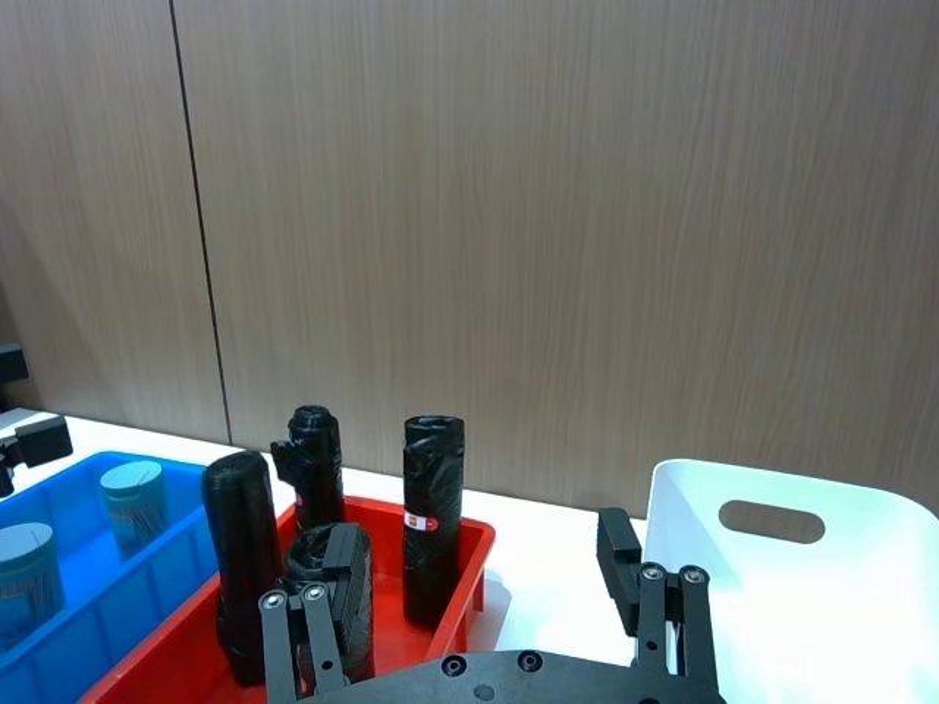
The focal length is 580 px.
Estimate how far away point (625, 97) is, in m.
0.487
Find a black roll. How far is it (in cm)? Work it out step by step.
Position in the image: (432, 436)
Edge pixels: (428, 625), (435, 417)
Size in the image = √((435 − 428)² + (625 − 417)²) = 208 px
Actual size ≈ 16.3 cm
Distance from the camera = focal length × actual size ÷ size in the image = 580 × 16.3 ÷ 208 = 45.5 cm
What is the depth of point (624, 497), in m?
0.599
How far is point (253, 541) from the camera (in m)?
0.367
